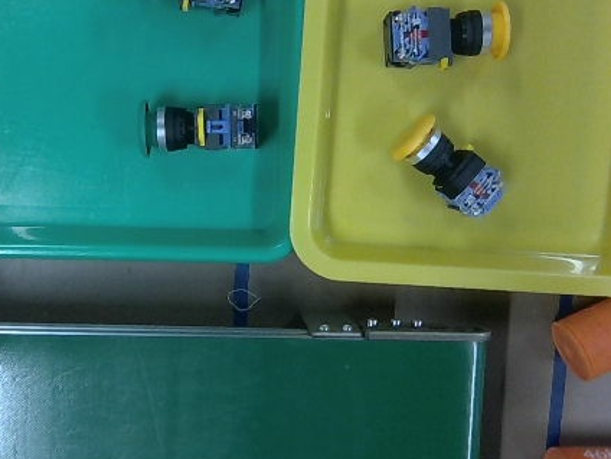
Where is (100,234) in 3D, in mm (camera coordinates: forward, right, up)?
(455, -142, -3)

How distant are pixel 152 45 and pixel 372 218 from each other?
0.635 feet

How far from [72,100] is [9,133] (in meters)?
0.05

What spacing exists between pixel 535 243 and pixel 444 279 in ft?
0.27

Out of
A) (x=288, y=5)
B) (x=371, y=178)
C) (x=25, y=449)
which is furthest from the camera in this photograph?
(x=371, y=178)

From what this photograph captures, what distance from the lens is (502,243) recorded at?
0.49 metres

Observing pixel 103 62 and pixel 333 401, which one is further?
pixel 103 62

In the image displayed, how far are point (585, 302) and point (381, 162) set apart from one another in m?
0.18

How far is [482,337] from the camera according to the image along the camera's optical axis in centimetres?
42.8

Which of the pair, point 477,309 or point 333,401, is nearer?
point 333,401

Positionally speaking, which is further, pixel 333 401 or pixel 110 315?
pixel 110 315

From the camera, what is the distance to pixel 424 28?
1.454 feet

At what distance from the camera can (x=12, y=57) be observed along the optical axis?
0.45 m

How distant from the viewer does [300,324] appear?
0.46 meters

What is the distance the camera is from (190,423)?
16.32 inches

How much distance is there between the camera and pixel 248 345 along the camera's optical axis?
412 mm

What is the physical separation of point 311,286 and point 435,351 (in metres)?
0.10

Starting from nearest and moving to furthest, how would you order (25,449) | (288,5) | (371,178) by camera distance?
1. (25,449)
2. (288,5)
3. (371,178)

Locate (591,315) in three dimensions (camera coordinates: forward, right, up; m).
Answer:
(0.480, 0.199, -0.060)

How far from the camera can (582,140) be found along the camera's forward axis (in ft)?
1.60

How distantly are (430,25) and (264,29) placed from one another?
110 mm

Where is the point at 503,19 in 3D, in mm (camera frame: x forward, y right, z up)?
(444, 127, 135)

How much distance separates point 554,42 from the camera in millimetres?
479
